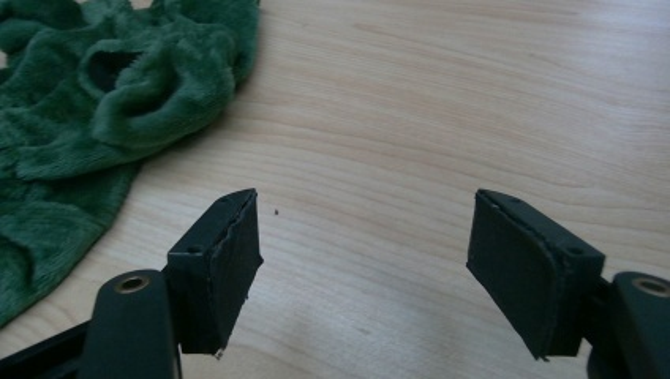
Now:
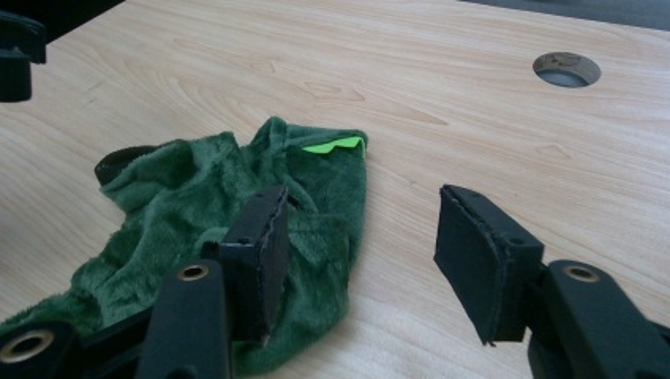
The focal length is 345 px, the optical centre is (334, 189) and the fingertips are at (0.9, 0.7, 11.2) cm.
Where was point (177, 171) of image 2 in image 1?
[63, 14]
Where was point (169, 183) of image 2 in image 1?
[54, 24]
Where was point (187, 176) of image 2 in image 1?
[76, 25]
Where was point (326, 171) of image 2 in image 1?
[216, 5]
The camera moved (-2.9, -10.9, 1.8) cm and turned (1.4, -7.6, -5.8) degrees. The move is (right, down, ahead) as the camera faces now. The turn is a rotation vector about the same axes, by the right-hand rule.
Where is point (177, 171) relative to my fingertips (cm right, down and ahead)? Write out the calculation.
Match in image 1: (63, 14)
Lens distortion: small
Corrected for the turn = (63, 14) rotated by (-1.4, 7.6, 5.8) degrees = (149, 17)
Shift in y = 17 - 171 = -154 px
Pixels from centre = 17 - 189 = -172 px
Depth = (focal length * move down - pixels from centre * move ahead) / shift = (345 * (-10.9) - (-172) * 1.8) / (-154) = (-3760.5 - (-309.6)) / (-154) = -3450.9 / (-154) = 22.4 cm
Right of the camera = (x - centre x) * depth / focal length = (177 - 334) * 22.4 / 345 = -10.2 cm
Down from the camera = (y - centre y) * depth / focal length = (171 - 189) * 22.4 / 345 = -1.2 cm
From the fingertips = (right, down, depth) - fingertips = (-10.2, -1.2, 22.4) - (0.9, 0.7, 11.2) = (-11.1, -1.9, 11.2) cm
If I closed now, would that point be between the fingertips? no
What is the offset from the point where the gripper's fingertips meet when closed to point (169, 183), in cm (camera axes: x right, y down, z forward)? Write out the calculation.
Match in image 1: (54, 24)
Lens distortion: small
Corrected for the turn = (54, 24) rotated by (-1.4, 7.6, 5.8) degrees = (141, 25)
Shift in y = 25 - 183 = -158 px
Pixels from centre = 25 - 189 = -164 px
Depth = (focal length * move down - pixels from centre * move ahead) / shift = (345 * (-10.9) - (-164) * 1.8) / (-158) = (-3760.5 - (-295.2)) / (-158) = -3465.3 / (-158) = 21.9 cm
Right of the camera = (x - centre x) * depth / focal length = (169 - 334) * 21.9 / 345 = -10.5 cm
Down from the camera = (y - centre y) * depth / focal length = (183 - 189) * 21.9 / 345 = -0.4 cm
From the fingertips = (right, down, depth) - fingertips = (-10.5, -0.4, 21.9) - (0.9, 0.7, 11.2) = (-11.4, -1.1, 10.7) cm
If I closed now, would that point be between the fingertips? no
